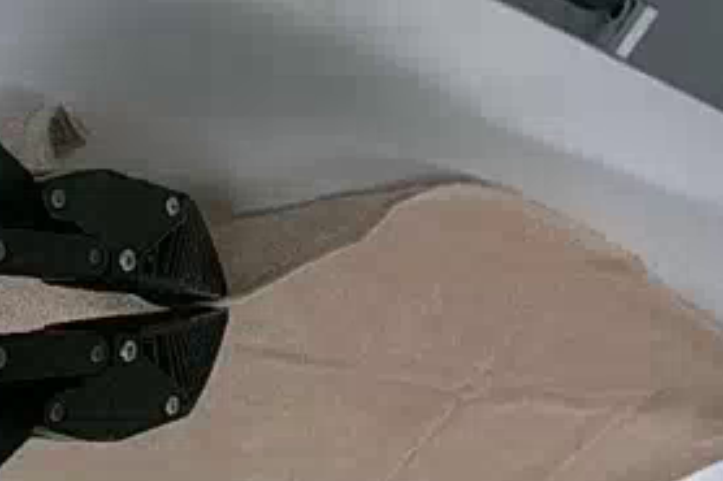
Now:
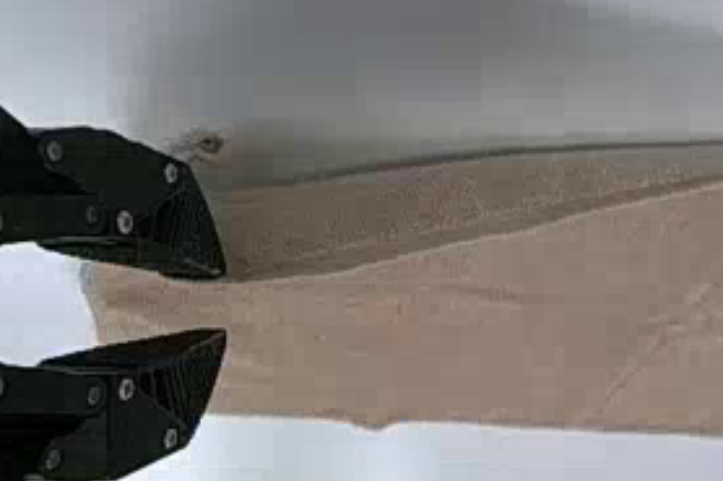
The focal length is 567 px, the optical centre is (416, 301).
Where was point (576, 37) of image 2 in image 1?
[311, 124]
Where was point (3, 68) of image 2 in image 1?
out of view
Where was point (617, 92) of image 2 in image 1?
[359, 176]
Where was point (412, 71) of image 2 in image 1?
[140, 145]
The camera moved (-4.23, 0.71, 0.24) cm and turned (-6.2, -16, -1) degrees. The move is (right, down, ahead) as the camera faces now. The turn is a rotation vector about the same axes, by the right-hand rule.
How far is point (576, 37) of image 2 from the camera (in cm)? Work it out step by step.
In image 1: (311, 124)
Lens distortion: small
Corrected for the turn = (311, 124) rotated by (6.2, 16, 1) degrees = (474, 56)
Shift in x = 474 - 576 = -102 px
Pixels from centre = 474 - 416 = 58 px
Depth = (focal length · move right - pixels from centre · move ahead) / shift = (567 · (-4.23) - 58 · 0.24) / (-102) = (-2398.41 - 13.92) / (-102) = -2412.33 / (-102) = 23.7 cm
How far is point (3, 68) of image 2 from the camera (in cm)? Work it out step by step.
In image 1: out of view, so can't triangulate
Estimated depth ≈ 22.4 cm
